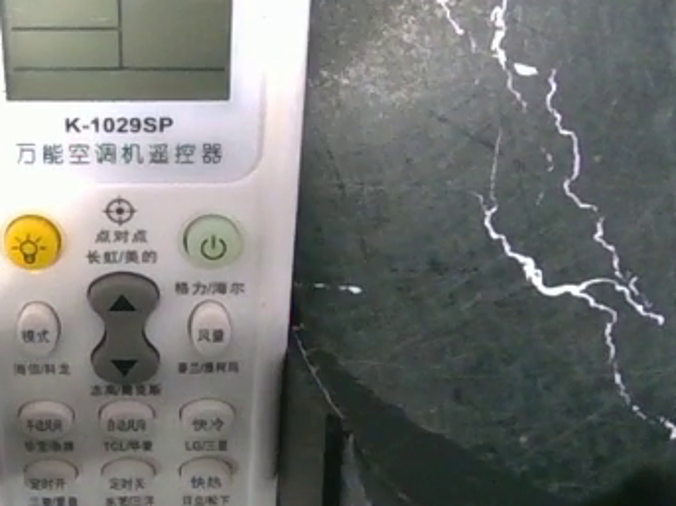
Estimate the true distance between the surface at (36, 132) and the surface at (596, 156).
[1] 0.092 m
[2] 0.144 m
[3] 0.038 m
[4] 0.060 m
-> [1] 0.092 m
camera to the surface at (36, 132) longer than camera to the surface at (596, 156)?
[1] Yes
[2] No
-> [2] No
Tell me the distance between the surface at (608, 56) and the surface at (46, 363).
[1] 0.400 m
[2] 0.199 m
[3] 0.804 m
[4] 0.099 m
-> [4] 0.099 m
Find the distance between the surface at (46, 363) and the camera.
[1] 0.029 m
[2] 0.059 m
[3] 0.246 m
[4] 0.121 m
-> [4] 0.121 m
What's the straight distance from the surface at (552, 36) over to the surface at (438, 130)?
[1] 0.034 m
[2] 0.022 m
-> [2] 0.022 m
